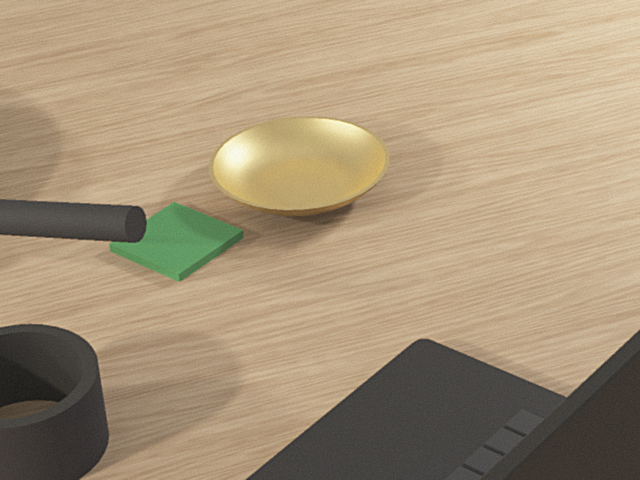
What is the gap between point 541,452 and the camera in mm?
662

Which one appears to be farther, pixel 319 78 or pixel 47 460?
pixel 319 78

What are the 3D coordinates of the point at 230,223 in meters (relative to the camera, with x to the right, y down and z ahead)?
(-0.057, -0.011, 1.169)

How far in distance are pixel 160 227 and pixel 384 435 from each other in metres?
0.26

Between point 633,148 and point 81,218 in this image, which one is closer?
point 81,218

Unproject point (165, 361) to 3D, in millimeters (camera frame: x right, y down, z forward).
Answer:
(-89, 70, 1050)

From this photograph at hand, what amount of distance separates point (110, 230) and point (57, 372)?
3.62 inches

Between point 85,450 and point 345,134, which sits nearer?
point 85,450

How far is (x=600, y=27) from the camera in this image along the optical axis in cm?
136.8

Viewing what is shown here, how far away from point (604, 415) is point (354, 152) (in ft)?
1.76

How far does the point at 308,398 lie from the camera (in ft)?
3.33

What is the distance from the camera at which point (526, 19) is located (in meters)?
1.39

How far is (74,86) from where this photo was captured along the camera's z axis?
4.385 ft

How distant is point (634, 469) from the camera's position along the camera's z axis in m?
0.75

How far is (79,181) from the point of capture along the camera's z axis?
1223 millimetres

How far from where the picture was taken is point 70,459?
956 mm

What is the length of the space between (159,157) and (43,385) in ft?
0.88

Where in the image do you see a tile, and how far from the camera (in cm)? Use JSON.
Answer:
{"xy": [179, 242], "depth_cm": 114.3}
